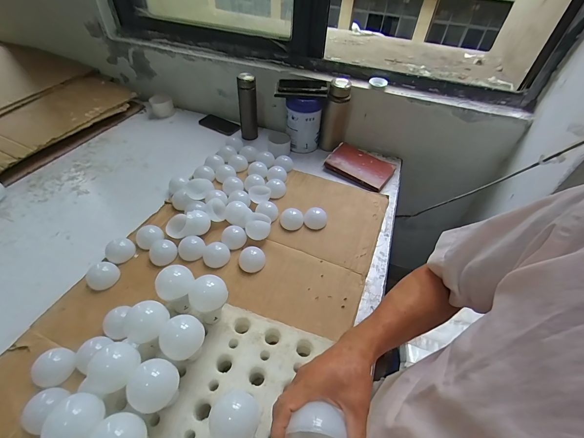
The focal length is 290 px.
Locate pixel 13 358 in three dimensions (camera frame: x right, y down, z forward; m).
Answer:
(-0.532, 0.266, 0.550)

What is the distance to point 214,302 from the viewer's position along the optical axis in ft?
1.637

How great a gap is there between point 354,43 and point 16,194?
138.8 cm

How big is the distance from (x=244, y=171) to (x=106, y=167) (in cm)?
45.6

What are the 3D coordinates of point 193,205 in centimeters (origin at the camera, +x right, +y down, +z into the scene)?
(-27.8, -3.9, 81.0)

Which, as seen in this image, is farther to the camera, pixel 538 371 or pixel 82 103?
pixel 82 103

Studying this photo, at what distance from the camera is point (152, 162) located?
3.189ft

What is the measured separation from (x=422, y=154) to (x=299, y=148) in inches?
17.71

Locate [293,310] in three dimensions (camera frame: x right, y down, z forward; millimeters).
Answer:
(3, 206, 649)

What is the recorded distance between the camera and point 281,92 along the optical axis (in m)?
0.920

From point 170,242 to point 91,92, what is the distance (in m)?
0.850

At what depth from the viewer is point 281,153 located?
1012mm

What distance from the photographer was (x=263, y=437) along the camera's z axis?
42.3 cm

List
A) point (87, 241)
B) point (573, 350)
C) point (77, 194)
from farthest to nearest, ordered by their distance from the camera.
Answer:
1. point (77, 194)
2. point (87, 241)
3. point (573, 350)

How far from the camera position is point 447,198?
3.707 feet

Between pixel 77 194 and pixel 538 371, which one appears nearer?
pixel 538 371

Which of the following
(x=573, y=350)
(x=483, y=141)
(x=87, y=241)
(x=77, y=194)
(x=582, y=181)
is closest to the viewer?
(x=573, y=350)

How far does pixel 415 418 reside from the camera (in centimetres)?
29.4

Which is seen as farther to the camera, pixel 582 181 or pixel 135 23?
pixel 135 23

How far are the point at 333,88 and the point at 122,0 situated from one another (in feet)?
2.929

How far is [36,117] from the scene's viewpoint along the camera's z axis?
1.002 meters

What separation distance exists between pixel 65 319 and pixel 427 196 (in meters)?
1.191

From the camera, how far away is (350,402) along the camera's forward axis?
0.988ft
